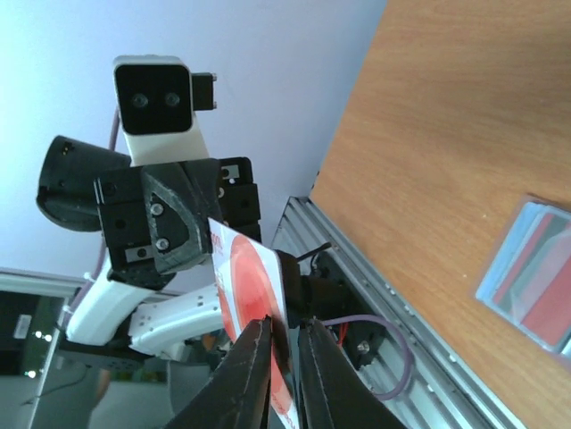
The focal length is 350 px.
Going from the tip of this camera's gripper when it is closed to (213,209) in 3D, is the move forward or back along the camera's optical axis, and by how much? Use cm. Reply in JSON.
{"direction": "forward", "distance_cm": 6.9}

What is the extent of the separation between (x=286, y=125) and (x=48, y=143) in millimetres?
427

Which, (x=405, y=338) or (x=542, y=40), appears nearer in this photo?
(x=542, y=40)

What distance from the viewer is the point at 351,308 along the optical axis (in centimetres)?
47.5

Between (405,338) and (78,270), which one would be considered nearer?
(405,338)

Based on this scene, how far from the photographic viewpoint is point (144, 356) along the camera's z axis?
0.503 metres

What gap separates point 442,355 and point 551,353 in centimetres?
11.0

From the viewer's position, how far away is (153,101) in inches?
8.18

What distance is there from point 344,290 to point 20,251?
60.7 cm

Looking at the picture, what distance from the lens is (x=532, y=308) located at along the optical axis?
0.867 ft

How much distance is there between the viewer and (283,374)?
0.310 feet

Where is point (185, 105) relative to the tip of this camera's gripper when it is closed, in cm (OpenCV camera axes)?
(-6.1, -9.9, 12.0)

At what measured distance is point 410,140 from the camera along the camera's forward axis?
0.457 m

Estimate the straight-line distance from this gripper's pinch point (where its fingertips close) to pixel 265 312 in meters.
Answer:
0.009

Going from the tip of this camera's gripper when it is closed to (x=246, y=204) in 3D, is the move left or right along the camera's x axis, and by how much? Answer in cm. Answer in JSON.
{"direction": "left", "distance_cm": 2.6}

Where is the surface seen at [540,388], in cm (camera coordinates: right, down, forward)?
(19.3, 13.2, 26.1)

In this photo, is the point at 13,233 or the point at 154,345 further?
the point at 13,233

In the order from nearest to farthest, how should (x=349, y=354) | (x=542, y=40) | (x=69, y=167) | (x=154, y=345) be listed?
(x=69, y=167), (x=542, y=40), (x=349, y=354), (x=154, y=345)

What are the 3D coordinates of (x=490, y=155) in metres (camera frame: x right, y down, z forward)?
(0.205, -0.056, 0.343)

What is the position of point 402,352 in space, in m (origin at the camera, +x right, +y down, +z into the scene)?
(0.133, 0.156, 0.388)

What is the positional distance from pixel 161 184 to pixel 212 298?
0.297 m

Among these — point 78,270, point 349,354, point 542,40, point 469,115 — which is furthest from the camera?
point 78,270

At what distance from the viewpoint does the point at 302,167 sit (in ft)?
2.470

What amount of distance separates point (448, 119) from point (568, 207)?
0.566ft

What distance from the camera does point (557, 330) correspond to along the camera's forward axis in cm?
24.9

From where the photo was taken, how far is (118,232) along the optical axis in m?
0.221

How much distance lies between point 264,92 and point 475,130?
0.407 meters
